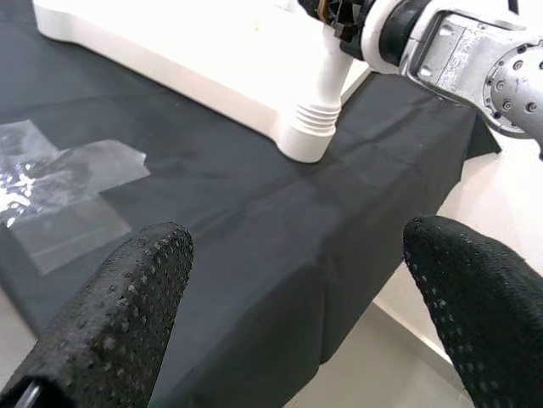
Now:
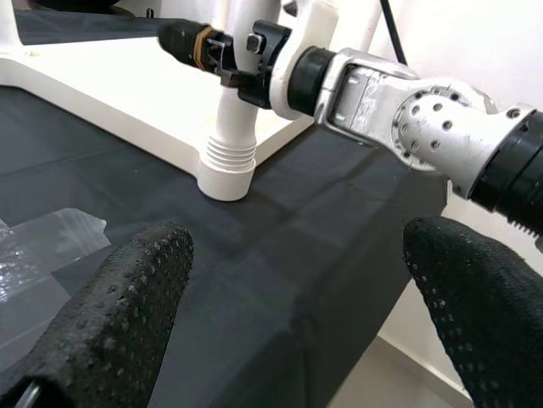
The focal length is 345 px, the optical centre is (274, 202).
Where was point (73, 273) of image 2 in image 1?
[118, 195]
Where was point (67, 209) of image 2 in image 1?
[109, 141]
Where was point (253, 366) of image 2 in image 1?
[282, 290]
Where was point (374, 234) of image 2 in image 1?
[396, 193]
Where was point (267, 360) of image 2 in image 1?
[295, 287]
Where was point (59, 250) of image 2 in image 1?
[104, 174]
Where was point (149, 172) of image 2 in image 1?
[183, 116]
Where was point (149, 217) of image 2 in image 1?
[185, 155]
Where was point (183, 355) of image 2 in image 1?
[219, 274]
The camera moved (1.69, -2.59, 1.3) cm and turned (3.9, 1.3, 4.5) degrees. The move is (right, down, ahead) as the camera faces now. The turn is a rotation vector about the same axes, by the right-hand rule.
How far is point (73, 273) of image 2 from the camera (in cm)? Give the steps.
In image 1: (118, 195)
Lens distortion: small
With the camera's turn undone = (118, 195) rotated by (-3.9, -1.3, -4.5) degrees = (109, 231)
Parallax in y = 231 - 273 = -42 px
Pixels from centre = 231 - 202 = 29 px
Depth = (focal length × move down - pixels from centre × move ahead) / parallax = (345 × (-2.59) - 29 × 1.3) / (-42) = (-893.55 - 37.7) / (-42) = -931.25 / (-42) = 22.2 cm
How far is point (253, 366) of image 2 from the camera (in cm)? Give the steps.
In image 1: (282, 290)
Lens distortion: small
With the camera's turn undone = (282, 290) rotated by (-3.9, -1.3, -4.5) degrees = (282, 315)
Parallax in y = 315 - 366 = -51 px
Pixels from centre = 315 - 202 = 113 px
Depth = (focal length × move down - pixels from centre × move ahead) / parallax = (345 × (-2.59) - 113 × 1.3) / (-51) = (-893.55 - 146.9) / (-51) = -1040.45 / (-51) = 20.4 cm
